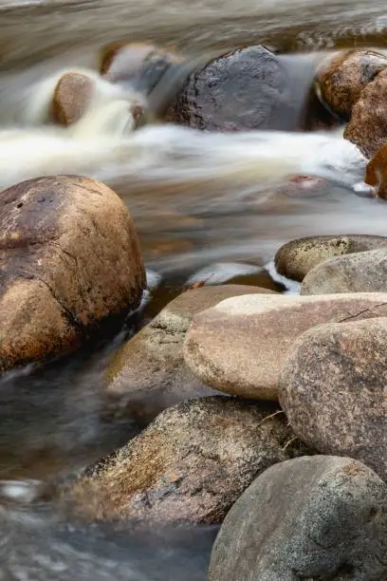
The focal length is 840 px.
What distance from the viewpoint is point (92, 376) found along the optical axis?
187 inches

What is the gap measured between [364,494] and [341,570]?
25 cm

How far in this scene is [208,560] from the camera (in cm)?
329

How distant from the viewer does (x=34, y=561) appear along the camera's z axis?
3338 mm

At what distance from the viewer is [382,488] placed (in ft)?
8.44

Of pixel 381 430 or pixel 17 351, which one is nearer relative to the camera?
pixel 381 430

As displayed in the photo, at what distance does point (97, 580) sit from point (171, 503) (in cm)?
42

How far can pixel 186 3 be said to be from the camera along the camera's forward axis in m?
14.1

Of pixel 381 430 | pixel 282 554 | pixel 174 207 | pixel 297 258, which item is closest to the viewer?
pixel 282 554

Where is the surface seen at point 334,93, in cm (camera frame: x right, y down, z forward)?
(160, -223, 949)

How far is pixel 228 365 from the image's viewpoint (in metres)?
3.67

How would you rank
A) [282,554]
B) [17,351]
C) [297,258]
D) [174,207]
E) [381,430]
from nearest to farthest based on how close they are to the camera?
1. [282,554]
2. [381,430]
3. [17,351]
4. [297,258]
5. [174,207]

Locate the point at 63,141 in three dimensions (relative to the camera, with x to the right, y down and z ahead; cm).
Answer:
(-154, -175, 990)

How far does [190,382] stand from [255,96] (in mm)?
6420

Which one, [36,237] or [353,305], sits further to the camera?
[36,237]

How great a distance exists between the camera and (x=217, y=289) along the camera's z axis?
5.05 meters

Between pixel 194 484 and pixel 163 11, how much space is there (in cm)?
1138

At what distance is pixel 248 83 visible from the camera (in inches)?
399

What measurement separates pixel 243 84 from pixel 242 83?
45mm

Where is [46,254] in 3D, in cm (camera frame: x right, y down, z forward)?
(-84, -20, 479)

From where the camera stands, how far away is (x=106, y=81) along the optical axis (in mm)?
10703

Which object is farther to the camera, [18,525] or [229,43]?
[229,43]

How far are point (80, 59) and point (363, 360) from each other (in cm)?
933
